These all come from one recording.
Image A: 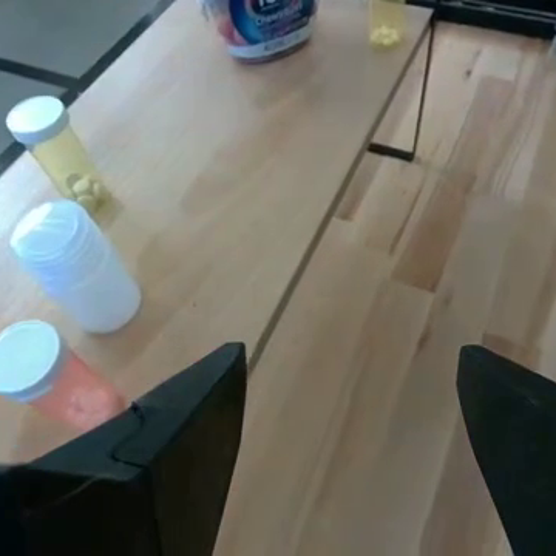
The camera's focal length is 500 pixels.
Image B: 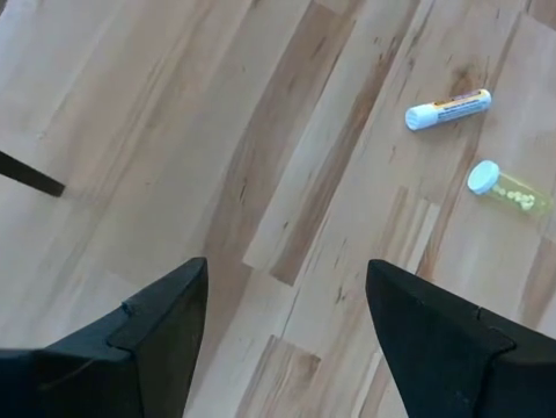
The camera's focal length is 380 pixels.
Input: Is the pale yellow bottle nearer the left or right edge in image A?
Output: left
